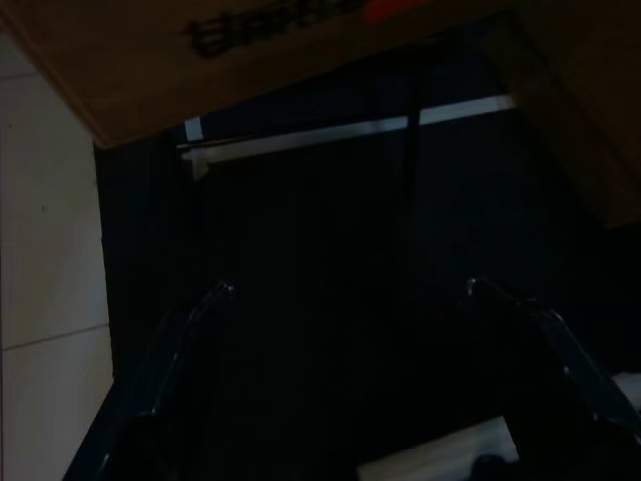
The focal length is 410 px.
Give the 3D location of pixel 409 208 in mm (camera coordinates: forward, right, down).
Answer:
(791, 166, -60)

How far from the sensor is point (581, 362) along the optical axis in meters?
0.07

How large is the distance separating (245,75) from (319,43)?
6.9 centimetres

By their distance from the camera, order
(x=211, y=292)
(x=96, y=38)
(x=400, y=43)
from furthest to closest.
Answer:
(x=400, y=43) > (x=96, y=38) > (x=211, y=292)

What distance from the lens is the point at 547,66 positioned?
0.74m

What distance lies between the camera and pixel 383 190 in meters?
0.80

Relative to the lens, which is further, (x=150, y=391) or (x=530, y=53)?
(x=530, y=53)

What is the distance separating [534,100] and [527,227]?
25.9 centimetres

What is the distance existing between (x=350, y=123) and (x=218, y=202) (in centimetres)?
31.4

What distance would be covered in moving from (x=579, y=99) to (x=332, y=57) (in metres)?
0.56

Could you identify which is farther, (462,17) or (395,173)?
(395,173)

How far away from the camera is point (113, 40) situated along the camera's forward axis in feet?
0.84

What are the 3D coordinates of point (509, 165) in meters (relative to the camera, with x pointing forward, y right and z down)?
(0.833, 0.380, -0.152)

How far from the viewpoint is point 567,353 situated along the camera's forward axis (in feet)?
0.24

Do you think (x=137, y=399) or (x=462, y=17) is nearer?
(x=137, y=399)

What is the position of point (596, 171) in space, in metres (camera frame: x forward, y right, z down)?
(0.748, 0.503, -0.126)

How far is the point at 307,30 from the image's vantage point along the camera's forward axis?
1.068ft

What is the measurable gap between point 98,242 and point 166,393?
77.2cm

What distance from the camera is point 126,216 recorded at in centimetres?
75.5

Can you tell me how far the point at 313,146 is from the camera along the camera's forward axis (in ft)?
2.71

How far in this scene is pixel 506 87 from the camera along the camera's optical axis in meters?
0.88

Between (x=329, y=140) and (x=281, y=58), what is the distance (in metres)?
0.50

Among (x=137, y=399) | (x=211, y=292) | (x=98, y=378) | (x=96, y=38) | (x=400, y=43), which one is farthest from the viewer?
(x=98, y=378)
